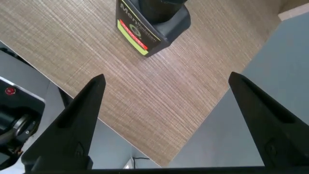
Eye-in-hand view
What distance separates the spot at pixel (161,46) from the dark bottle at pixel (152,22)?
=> 2.7 centimeters
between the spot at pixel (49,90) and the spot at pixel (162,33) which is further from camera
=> the spot at pixel (49,90)
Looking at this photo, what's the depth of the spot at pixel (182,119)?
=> 24.8 centimeters
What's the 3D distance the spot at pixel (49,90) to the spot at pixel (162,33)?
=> 72.9 centimeters
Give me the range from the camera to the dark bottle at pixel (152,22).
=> 12.7 centimeters
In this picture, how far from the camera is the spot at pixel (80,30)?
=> 20.6 centimeters
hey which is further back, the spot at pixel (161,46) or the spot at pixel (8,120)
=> the spot at pixel (8,120)
